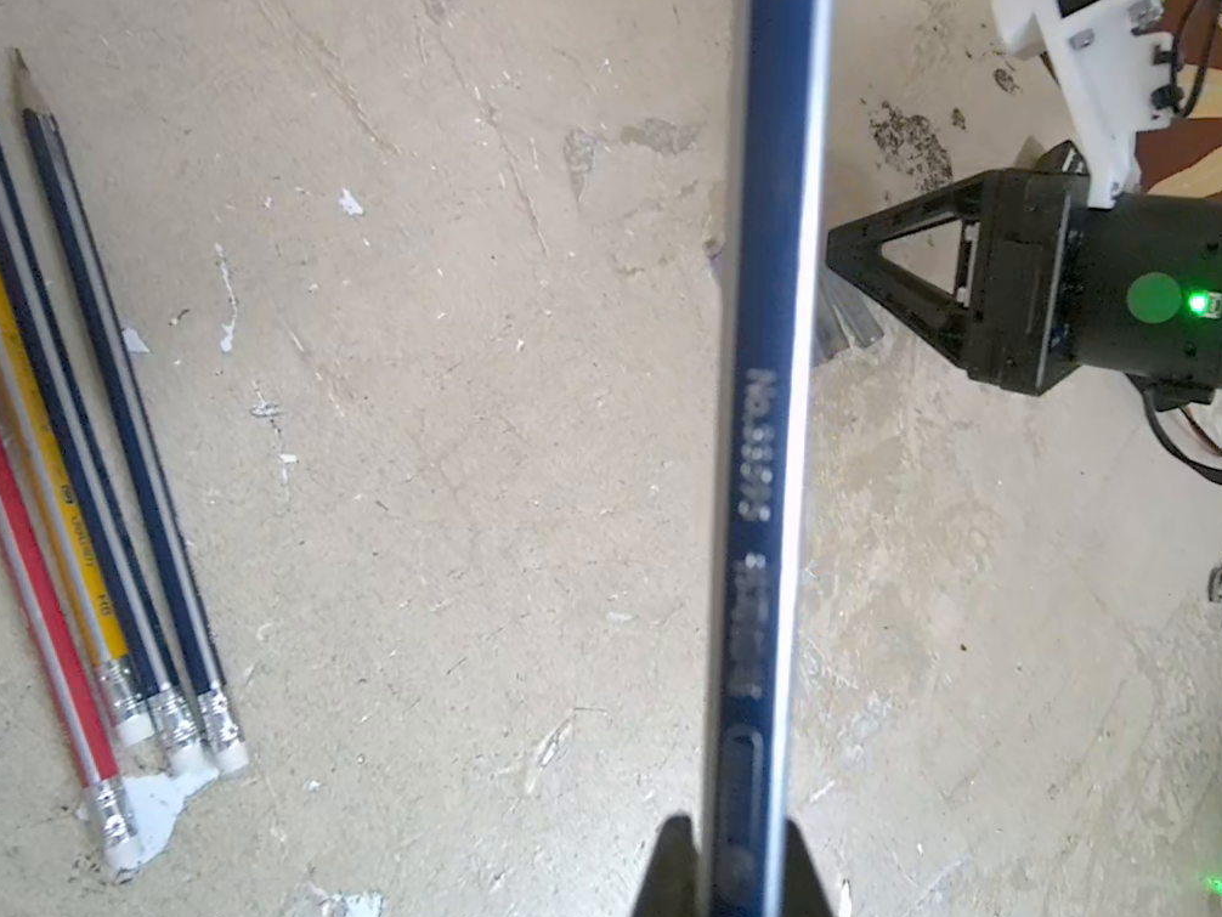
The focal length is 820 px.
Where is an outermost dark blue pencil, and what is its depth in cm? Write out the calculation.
Location: (192, 635)
Edges: (22, 57), (234, 771)
Span in the image = sqrt((234 - 22)**2 + (771 - 57)**2) = 745 px
Real span ~ 18.8 cm
Distance = focal length * real span / span in the image = 820 * 18.8 / 745 = 20.7 cm
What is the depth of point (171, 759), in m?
0.200
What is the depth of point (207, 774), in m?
0.205
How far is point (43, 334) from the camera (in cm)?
20.6
